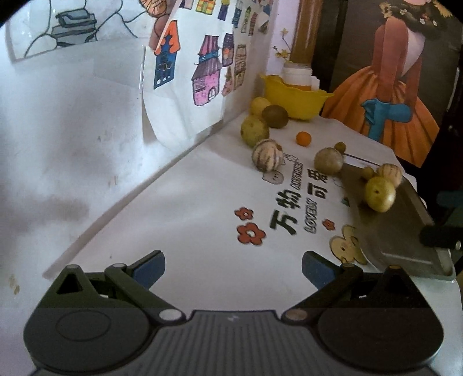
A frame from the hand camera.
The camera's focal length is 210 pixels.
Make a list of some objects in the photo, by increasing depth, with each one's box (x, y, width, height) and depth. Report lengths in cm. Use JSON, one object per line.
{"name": "metal tray", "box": [340, 164, 115, 116], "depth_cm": 24.3}
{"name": "paper with house drawings", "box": [143, 0, 130, 148], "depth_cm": 24.4}
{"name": "beige round fruit", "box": [365, 176, 31, 37], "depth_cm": 25.3}
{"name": "striped cream gourd", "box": [252, 139, 31, 33], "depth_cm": 29.8}
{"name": "beige round fruit", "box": [377, 163, 25, 25], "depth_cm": 31.7}
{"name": "beige round fruit", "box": [314, 148, 29, 27], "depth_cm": 32.4}
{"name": "beige round fruit", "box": [361, 166, 15, 15], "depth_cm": 34.8}
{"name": "yellow-green round fruit", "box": [240, 115, 29, 33], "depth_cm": 35.2}
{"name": "small orange fruit", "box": [296, 131, 16, 16], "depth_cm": 41.3}
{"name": "beige round fruit", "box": [334, 142, 12, 12], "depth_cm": 41.9}
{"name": "brown kiwi", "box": [262, 105, 27, 23], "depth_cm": 45.4}
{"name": "beige round fruit", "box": [250, 97, 21, 20], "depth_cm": 48.9}
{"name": "yellow plastic basket", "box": [260, 75, 74, 45], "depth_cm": 49.7}

